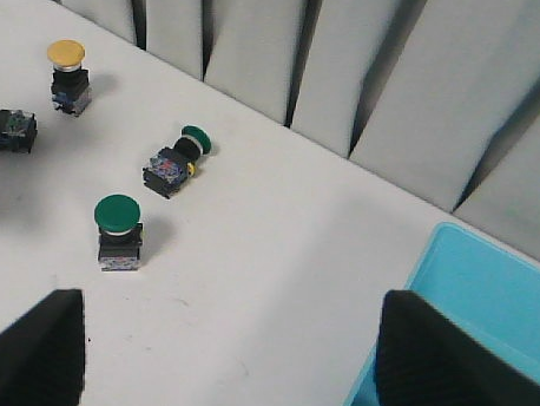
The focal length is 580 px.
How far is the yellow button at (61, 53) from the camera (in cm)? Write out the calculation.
True size ≈ 3.6 cm
Endpoints: (47, 53), (84, 53)
Apparent size = 84 − 47 = 37 px
Depth = focal length × true size / apparent size = 580 × 3.6 / 37 = 56.4 cm
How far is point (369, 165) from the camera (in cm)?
64.2
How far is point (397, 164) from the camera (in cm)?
61.5
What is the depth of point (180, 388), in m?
0.48
